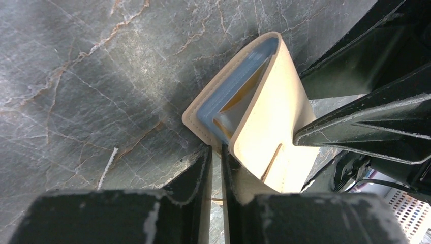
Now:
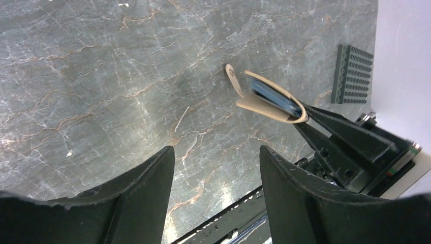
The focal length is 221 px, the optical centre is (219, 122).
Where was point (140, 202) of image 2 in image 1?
on the gripper
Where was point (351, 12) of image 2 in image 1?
out of view
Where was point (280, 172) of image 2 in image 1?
on the gripper
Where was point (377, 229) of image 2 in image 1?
on the gripper
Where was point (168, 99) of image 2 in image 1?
[49, 151]
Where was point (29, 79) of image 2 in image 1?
out of view
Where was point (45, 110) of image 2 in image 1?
out of view
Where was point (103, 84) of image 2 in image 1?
out of view
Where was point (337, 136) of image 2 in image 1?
moved
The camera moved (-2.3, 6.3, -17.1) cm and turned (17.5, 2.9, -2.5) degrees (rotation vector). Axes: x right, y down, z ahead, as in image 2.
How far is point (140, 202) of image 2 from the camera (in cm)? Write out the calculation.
Same point in image 1: it moves with the camera, so can't triangulate
Depth ≈ 8.3 cm
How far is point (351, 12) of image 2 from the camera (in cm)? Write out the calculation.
Same point in image 1: out of view, so can't triangulate
Depth ≈ 48.4 cm
